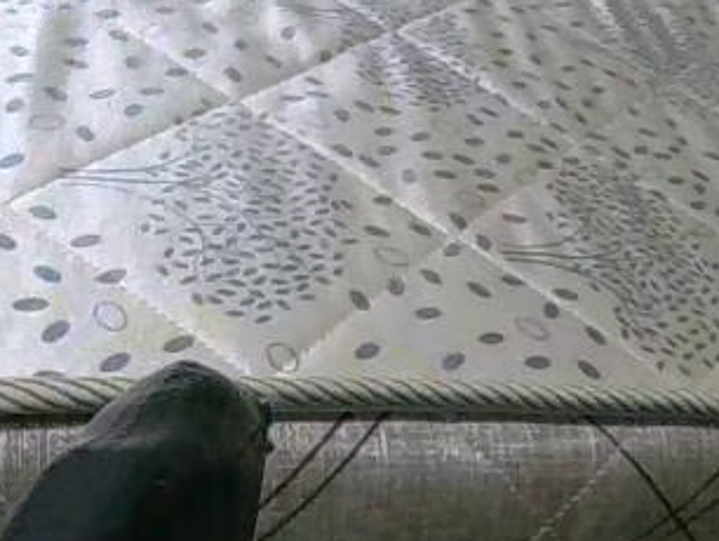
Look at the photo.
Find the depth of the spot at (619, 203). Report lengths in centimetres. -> 38.1 centimetres
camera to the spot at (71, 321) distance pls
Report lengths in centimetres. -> 28.0 centimetres
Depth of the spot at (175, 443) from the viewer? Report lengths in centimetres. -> 7.9 centimetres
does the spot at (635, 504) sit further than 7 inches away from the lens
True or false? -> True
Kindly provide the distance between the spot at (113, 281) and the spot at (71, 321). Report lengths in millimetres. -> 20 millimetres
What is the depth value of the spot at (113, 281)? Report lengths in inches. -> 11.6 inches
